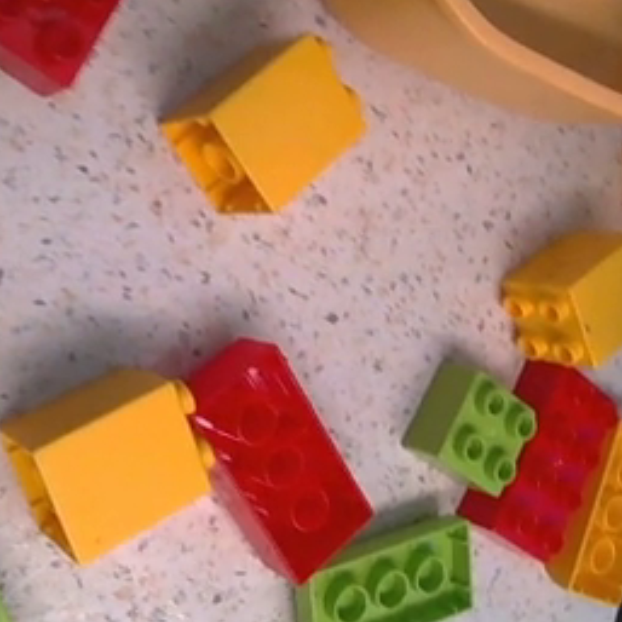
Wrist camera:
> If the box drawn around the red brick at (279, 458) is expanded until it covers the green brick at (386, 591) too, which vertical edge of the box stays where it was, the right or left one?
left
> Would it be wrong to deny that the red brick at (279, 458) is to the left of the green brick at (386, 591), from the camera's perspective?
yes
